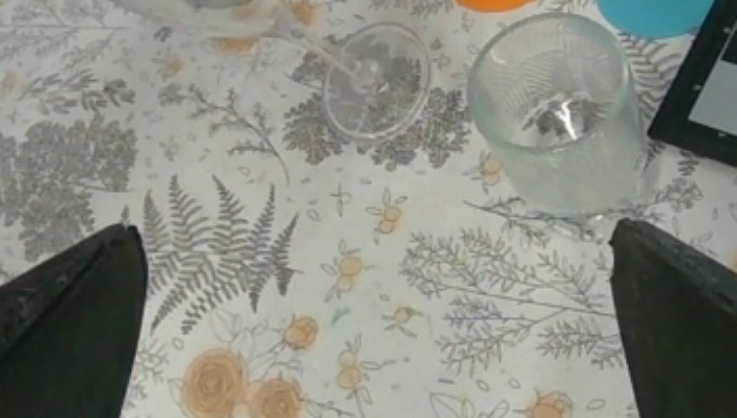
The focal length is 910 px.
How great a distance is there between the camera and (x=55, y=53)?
0.66 metres

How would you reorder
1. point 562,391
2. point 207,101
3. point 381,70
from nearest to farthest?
1. point 562,391
2. point 381,70
3. point 207,101

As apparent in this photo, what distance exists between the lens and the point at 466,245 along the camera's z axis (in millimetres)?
480

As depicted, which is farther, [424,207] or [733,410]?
[424,207]

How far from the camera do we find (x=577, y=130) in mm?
431

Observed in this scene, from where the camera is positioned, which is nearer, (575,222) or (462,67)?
(575,222)

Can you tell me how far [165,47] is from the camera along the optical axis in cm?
62.2

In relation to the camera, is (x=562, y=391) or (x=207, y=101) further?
(x=207, y=101)

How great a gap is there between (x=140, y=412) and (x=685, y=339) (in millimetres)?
443

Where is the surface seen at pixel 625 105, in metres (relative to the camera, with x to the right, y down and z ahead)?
(0.106, -0.043, 0.367)

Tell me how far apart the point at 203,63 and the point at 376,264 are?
202mm

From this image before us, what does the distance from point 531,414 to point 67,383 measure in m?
0.35

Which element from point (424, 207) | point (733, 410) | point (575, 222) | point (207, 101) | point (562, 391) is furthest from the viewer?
point (207, 101)

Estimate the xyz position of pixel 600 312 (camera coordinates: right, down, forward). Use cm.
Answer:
(11.2, 4.9, 44.0)

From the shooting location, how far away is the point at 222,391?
500mm

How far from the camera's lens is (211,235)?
54.3 centimetres

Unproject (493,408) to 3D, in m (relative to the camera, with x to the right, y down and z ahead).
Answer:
(0.060, 0.095, 0.442)

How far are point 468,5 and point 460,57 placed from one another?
3.7 centimetres

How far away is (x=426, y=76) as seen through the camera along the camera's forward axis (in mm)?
531

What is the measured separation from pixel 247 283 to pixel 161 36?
208mm

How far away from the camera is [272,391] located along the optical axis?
1.604ft

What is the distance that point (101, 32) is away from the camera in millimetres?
651
